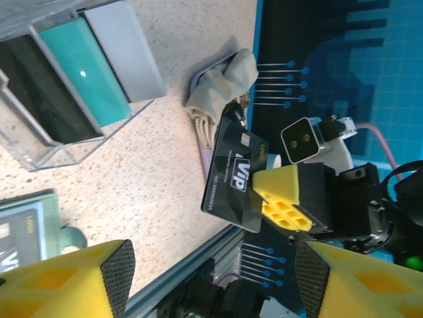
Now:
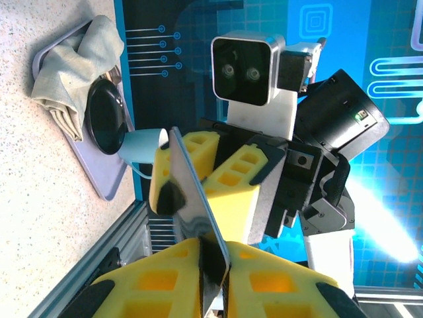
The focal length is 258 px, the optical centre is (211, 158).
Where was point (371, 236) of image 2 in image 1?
out of view
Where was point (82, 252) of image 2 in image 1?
[188, 250]
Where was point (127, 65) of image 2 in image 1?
[252, 95]
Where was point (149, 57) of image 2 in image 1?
[274, 88]
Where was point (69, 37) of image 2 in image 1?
[219, 64]
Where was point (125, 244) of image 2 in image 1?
[220, 258]
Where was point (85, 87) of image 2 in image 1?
[222, 106]
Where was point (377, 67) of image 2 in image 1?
out of view
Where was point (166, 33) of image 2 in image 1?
[295, 68]
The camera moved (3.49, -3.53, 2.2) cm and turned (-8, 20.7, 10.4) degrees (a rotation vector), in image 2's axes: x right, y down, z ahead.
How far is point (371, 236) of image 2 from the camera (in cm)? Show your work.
In image 1: out of view, so can't triangulate
Depth by eye ≈ 75.3 cm
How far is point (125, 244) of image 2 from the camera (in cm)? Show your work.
In image 1: (220, 258)
Lens distortion: small
With the camera's turn undone = (220, 258) rotated by (8, -20.7, -10.4) degrees = (141, 227)
Disparity in y = 227 - 244 = -17 px
Pixels from centre = 227 - 158 = 69 px
Depth = (focal length * move down - pixels from centre * move ahead) / disparity = (258 * (-3.53) - 69 * 2.2) / (-17) = (-910.74 - 151.8) / (-17) = -1062.54 / (-17) = 62.5 cm
